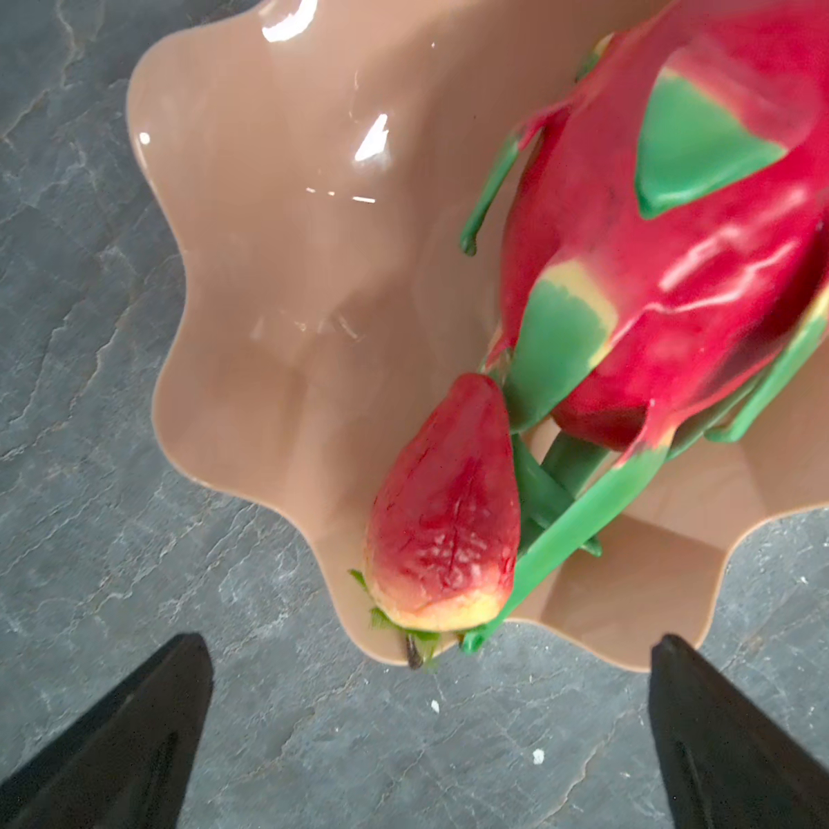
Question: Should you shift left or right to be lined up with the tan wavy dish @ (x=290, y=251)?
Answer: left

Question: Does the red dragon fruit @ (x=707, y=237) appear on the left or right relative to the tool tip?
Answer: right

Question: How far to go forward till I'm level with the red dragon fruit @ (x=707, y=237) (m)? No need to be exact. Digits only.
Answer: 0.04

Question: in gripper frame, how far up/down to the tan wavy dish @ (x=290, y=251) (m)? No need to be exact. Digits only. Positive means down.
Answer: -0.06

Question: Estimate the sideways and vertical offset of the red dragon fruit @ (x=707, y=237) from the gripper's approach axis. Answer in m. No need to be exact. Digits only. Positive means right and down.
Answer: (0.06, -0.07)

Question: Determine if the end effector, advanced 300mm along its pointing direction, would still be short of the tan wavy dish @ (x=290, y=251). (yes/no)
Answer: No

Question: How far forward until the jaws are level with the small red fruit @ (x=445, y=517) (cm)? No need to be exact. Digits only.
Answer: 4

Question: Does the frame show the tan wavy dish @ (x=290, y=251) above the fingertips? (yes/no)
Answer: Yes

